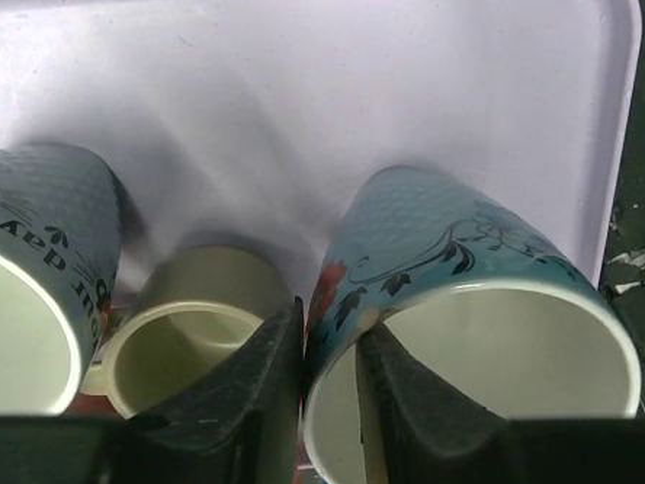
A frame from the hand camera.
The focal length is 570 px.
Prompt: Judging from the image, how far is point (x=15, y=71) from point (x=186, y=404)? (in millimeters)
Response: Approximately 163 mm.

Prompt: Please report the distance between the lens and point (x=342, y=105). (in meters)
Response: 0.204 m.

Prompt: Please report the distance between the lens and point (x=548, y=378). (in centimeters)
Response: It's about 15.6 cm away.

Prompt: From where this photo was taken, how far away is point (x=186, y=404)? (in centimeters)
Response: That's 8.3 cm.

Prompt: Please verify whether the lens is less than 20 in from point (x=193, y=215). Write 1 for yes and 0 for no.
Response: 1

